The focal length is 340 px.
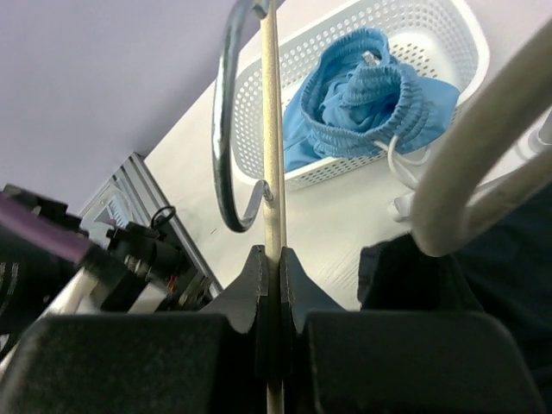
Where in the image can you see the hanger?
[272, 129]

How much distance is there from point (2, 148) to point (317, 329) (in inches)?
30.66

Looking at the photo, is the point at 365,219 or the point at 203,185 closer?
the point at 365,219

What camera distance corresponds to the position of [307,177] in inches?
18.48

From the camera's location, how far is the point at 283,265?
0.118m

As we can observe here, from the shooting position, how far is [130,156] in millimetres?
767

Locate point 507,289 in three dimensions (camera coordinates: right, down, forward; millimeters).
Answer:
(225, 77, 329)

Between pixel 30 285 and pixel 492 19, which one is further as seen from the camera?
pixel 492 19

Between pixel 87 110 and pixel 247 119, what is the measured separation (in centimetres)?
33.0

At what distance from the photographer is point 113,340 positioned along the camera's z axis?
32mm

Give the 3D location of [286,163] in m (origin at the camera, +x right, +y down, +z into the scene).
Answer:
(0.010, -0.066, 0.471)

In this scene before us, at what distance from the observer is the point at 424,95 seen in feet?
1.077

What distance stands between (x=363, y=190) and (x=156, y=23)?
0.492 metres

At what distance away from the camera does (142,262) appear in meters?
0.510

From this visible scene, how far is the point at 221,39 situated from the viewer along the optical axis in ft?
2.330

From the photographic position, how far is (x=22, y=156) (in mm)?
638

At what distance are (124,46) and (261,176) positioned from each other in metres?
0.368

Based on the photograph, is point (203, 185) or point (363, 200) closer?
point (363, 200)
